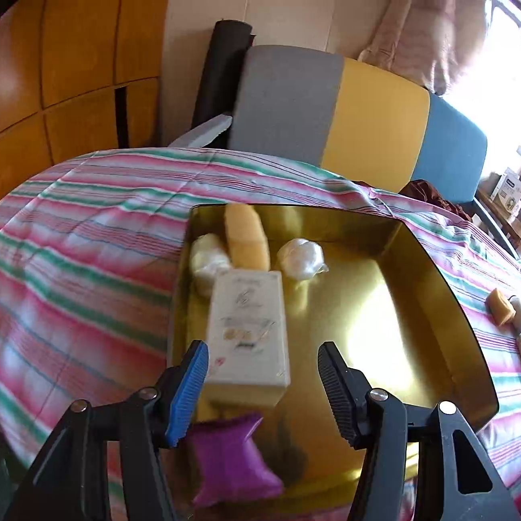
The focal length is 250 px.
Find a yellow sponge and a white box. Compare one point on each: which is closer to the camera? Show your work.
Yellow sponge: pixel (247, 241), depth: about 21.7 cm
White box: pixel (250, 333), depth: about 15.2 cm
Comparison: 15.2 < 21.7
Answer: white box
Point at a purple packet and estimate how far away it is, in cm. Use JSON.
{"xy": [230, 461], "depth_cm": 11.5}
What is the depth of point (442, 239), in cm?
38.4
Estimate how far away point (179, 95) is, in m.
0.938
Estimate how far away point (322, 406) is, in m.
0.173
